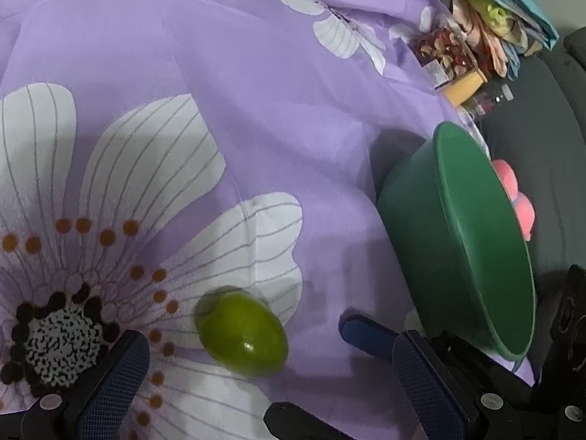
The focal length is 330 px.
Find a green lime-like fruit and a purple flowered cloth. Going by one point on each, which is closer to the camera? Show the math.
Green lime-like fruit: at (243, 334), depth ≈ 12.9 cm
Purple flowered cloth: at (179, 78), depth ≈ 16.7 cm
Comparison: 12.9 < 16.7
Closer: green lime-like fruit
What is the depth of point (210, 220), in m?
0.135
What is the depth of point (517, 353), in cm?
19.5
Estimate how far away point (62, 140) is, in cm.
11.4
